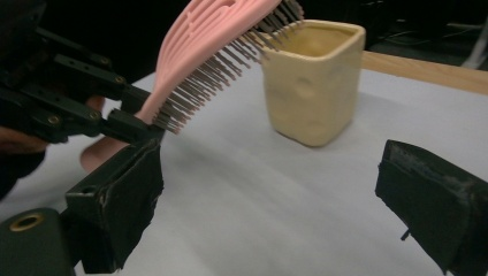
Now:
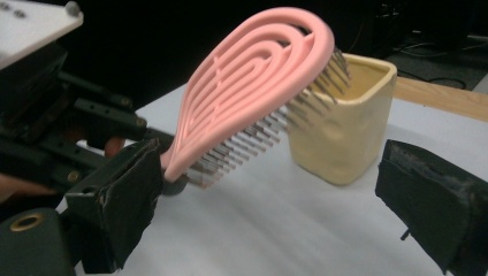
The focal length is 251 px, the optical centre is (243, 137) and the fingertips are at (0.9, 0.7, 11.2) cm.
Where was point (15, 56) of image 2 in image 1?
out of view
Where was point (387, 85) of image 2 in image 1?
[354, 45]
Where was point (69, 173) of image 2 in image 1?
[50, 116]
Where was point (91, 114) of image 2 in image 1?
[71, 69]
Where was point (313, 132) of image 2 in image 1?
[287, 93]
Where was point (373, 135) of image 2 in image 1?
[343, 94]
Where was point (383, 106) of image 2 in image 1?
[352, 64]
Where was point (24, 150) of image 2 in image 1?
[6, 92]
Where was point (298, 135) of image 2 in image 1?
[274, 99]
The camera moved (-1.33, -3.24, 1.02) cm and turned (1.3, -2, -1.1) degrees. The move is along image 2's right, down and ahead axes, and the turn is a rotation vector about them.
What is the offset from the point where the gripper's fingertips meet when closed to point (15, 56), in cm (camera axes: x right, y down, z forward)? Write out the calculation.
Match in image 1: out of view, so can't triangulate
Estimated depth ≈ 12.4 cm
Right of the camera = (x - centre x) * depth / focal length = (15 - 243) * 12.4 / 251 = -11.3 cm
Down from the camera = (y - centre y) * depth / focal length = (56 - 137) * 12.4 / 251 = -4.0 cm
From the fingertips = (right, down, depth) - fingertips = (-11.3, -4.0, 12.4) - (0.9, 0.7, 11.2) = (-12.2, -4.7, 1.2) cm
Would the fingertips close on that exact spot? no
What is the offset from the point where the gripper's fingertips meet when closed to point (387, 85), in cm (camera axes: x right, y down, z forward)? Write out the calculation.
Match in image 1: (354, 45)
Lens distortion: small
Corrected for the turn = (354, 45) rotated by (-1.3, 2, 1.1) degrees = (365, 52)
Parallax in y = 52 - 85 = -33 px
Pixels from centre = 52 - 137 = -85 px
Depth = (focal length * move down - pixels from centre * move ahead) / parallax = (251 * (-3.24) - (-85) * 1.02) / (-33) = (-813.24 - (-86.7)) / (-33) = -726.54 / (-33) = 22.0 cm
Right of the camera = (x - centre x) * depth / focal length = (387 - 243) * 22.0 / 251 = 12.6 cm
Down from the camera = (y - centre y) * depth / focal length = (85 - 137) * 22.0 / 251 = -4.6 cm
From the fingertips = (right, down, depth) - fingertips = (12.6, -4.6, 22.0) - (0.9, 0.7, 11.2) = (11.7, -5.3, 10.8) cm
Would the fingertips close on that exact spot? no
